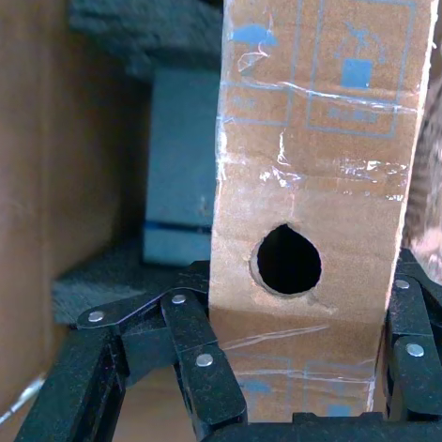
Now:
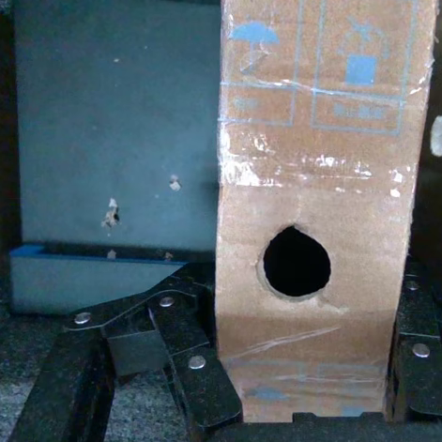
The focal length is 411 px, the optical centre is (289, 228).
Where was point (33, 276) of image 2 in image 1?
[156, 242]
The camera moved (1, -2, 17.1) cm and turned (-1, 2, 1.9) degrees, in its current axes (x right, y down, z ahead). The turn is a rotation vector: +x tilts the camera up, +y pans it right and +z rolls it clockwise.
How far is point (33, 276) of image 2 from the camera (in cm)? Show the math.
Match in image 1: (156, 242)
Lens distortion: small
Without the rotation = (156, 242) rotated by (1, -2, -1.9) degrees = (140, 240)
Shift in x = 140 - 33 = 107 px
Pixels from centre = 140 - 289 = -149 px
Depth = (focal length · move right - pixels from centre · move ahead) / shift = (411 · 1 - (-149) · 17.1) / 107 = (411 - (-2547.9)) / 107 = 2958.9 / 107 = 27.7 cm
